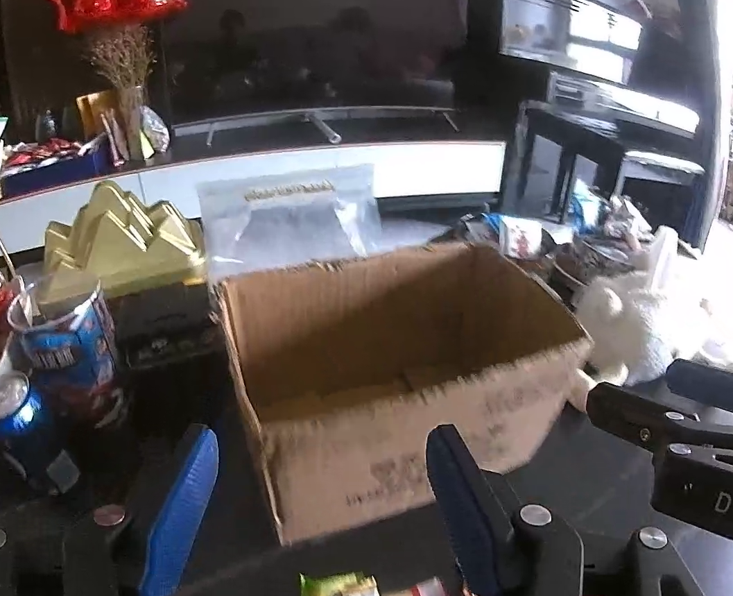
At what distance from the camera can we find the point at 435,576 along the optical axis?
10.48 inches

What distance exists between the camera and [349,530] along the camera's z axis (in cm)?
29.7

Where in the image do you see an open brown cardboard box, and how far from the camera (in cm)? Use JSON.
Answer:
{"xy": [383, 463], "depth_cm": 24.4}

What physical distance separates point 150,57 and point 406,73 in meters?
0.970

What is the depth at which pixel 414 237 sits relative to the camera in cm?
157.6

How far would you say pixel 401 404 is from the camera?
0.704 feet

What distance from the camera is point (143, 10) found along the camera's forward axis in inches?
36.28

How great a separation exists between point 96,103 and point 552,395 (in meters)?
1.618

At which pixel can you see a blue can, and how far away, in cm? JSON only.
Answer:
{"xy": [15, 415], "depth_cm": 23.0}

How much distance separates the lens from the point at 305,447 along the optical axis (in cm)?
20.6

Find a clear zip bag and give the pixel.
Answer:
(289, 220)

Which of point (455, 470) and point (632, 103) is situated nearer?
point (455, 470)

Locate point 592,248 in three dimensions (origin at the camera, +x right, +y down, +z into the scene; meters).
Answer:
(0.341, -0.078, 0.575)

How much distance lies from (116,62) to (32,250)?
0.721 m

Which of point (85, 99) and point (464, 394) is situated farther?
point (85, 99)

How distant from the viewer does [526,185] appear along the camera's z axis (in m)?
2.147

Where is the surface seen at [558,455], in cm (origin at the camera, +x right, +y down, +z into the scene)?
(18.9, 14.7, 36.2)

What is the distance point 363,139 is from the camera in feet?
4.555

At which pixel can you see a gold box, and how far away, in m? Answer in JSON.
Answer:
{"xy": [119, 241], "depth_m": 0.393}

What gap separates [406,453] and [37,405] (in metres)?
0.283

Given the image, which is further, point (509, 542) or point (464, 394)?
point (464, 394)
